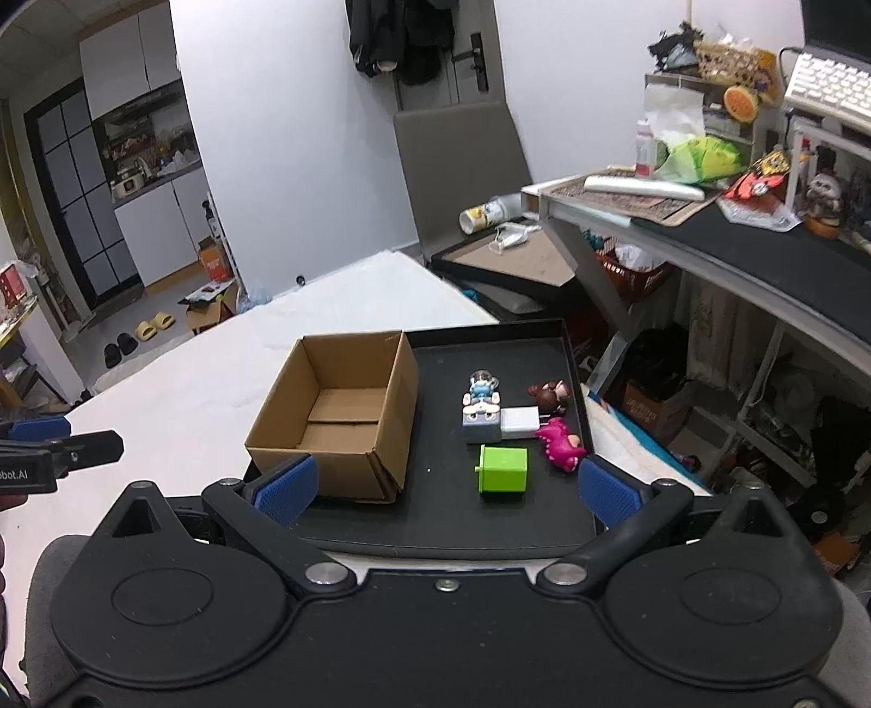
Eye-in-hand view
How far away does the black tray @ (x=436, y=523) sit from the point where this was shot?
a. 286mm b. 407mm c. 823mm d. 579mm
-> b
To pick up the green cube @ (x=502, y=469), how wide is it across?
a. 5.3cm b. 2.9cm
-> a
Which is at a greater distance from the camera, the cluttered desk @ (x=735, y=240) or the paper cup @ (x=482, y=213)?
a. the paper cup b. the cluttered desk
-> a
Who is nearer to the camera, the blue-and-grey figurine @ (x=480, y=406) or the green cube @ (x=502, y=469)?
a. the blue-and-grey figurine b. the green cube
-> b
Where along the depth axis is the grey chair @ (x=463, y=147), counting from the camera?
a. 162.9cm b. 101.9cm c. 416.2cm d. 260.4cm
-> b
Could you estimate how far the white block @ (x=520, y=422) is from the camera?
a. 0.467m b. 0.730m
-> a
